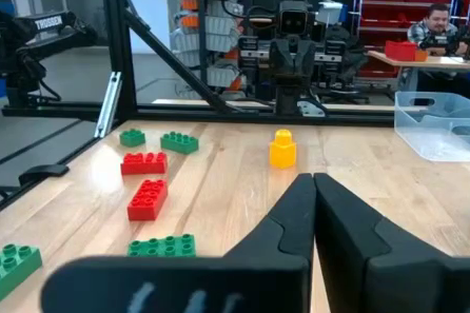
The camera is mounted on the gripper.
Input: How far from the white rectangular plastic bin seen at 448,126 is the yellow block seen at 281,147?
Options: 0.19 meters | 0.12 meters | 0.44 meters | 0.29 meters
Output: 0.29 meters
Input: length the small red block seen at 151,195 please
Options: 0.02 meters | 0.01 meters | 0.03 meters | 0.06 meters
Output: 0.06 meters
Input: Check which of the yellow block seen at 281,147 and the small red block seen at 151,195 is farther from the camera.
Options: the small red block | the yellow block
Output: the yellow block
